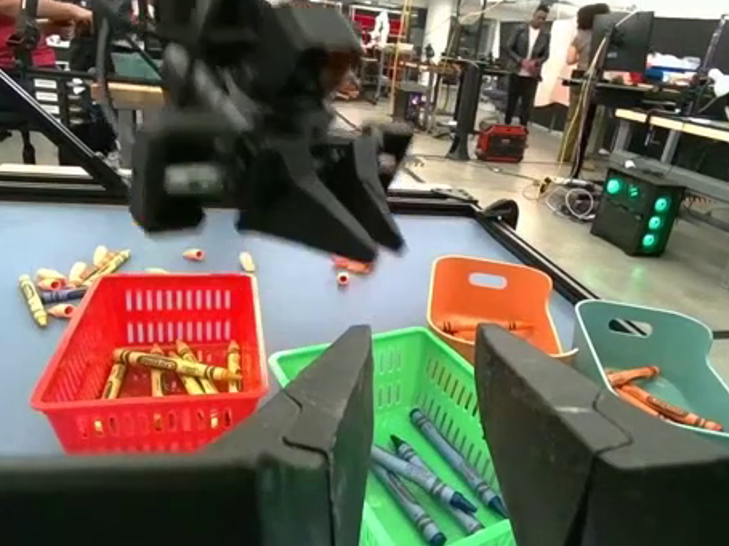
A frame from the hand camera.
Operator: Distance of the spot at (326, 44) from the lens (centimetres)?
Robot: ~27.1 cm.
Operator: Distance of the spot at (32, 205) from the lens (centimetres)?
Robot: ~66.3 cm.
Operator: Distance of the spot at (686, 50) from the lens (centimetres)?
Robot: ~434.1 cm.
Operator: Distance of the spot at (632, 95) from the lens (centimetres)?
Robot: ~361.5 cm.
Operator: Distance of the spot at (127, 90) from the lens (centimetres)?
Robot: ~173.4 cm.
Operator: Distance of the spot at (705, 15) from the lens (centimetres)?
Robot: ~421.4 cm.
